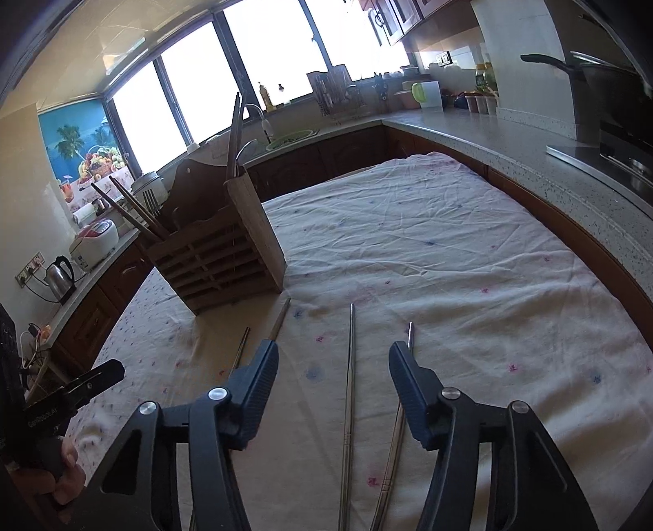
Let me know the depth of the holder seen at [229, 253].
around 25.5 centimetres
Based on this photo, what's the distance between the spot at [390, 126] and the holder seen at [229, 253]?
around 102.0 centimetres
Need to know the nearer one: the spot at [436, 405] or the spot at [391, 70].
the spot at [436, 405]
Compute the depth of the spot at [351, 178] in camera coordinates.
around 51.0 centimetres
Is the spot at [390, 126] nearer to the point the photo was taken from than the spot at [229, 181]?
no
